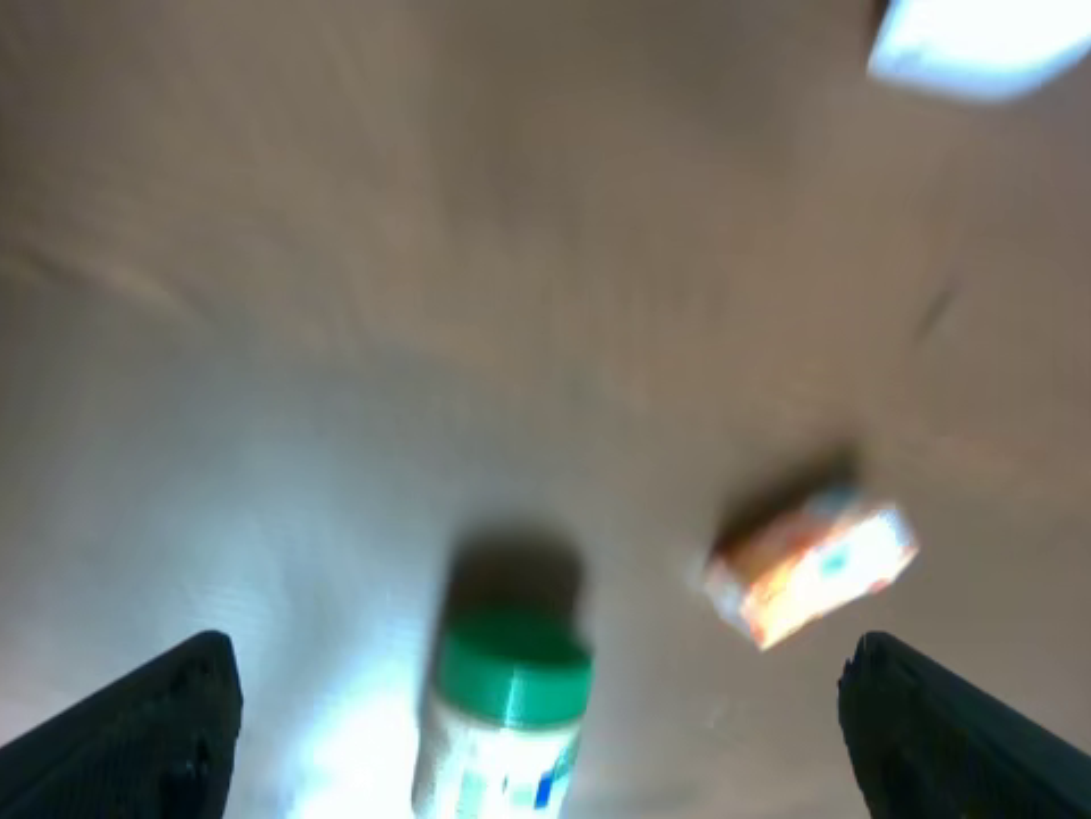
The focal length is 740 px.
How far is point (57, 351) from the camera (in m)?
0.315
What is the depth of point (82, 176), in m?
0.311
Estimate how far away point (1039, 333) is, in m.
0.391
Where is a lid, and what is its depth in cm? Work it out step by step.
Position in the image: (514, 667)
Opposite edges: (437, 668), (589, 668)
Apparent size = 589 - 437 = 152 px
True size ≈ 6.5 cm
Depth = focal length × true size / apparent size = 740 × 6.5 / 152 = 31.6 cm
